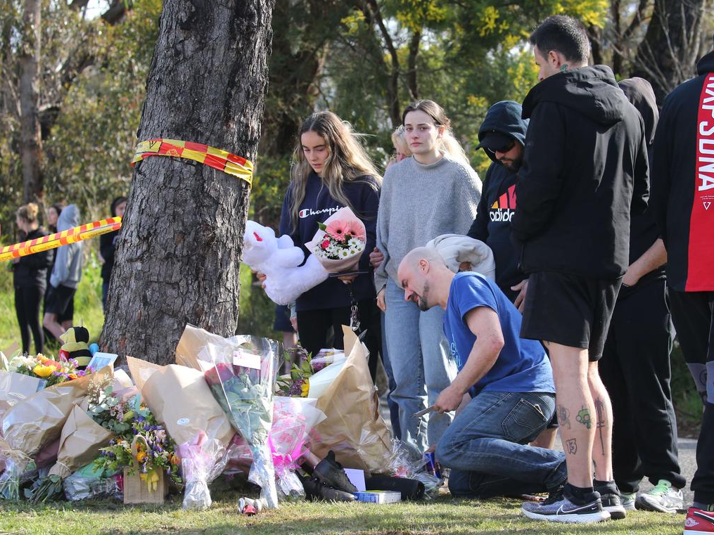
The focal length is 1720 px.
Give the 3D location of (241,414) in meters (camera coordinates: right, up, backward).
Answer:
(-0.49, -0.63, -7.36)

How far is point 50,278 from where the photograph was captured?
21499 mm

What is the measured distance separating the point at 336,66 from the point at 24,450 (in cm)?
1335

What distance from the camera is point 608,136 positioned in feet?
23.2

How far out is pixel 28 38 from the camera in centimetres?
3644

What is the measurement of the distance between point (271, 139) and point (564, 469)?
43.6ft

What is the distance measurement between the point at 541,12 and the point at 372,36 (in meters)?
2.12

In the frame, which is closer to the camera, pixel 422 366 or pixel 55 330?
pixel 422 366

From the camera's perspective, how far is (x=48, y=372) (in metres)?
8.03

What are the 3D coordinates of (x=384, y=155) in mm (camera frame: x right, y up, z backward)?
(313, 1275, -19656)

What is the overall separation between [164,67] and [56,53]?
103 ft

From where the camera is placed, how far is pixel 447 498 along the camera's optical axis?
27.5 feet

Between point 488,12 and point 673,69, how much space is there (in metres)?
2.44

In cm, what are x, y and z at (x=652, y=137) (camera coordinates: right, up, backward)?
(145, 64, -845)

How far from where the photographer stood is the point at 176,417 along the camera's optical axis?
23.9 feet

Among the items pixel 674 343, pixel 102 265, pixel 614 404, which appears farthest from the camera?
pixel 102 265

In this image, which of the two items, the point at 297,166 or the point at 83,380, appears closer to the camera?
the point at 83,380

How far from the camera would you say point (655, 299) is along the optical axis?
829 centimetres

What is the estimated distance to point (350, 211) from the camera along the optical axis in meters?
10.3

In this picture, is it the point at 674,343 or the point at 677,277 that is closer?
the point at 677,277

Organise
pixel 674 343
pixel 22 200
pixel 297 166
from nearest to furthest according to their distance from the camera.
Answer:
pixel 297 166, pixel 674 343, pixel 22 200

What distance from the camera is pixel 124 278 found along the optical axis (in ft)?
29.2

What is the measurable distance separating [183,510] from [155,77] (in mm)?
2842
